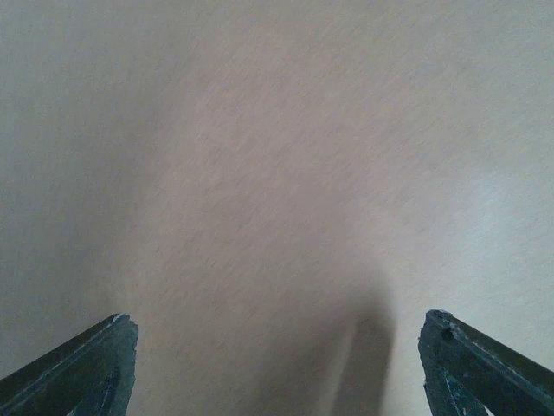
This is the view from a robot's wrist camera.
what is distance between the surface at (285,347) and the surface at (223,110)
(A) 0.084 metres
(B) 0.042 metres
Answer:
A
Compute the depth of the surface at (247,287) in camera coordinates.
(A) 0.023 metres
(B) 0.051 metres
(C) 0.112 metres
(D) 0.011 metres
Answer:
C
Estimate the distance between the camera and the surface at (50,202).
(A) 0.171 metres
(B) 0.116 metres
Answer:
B
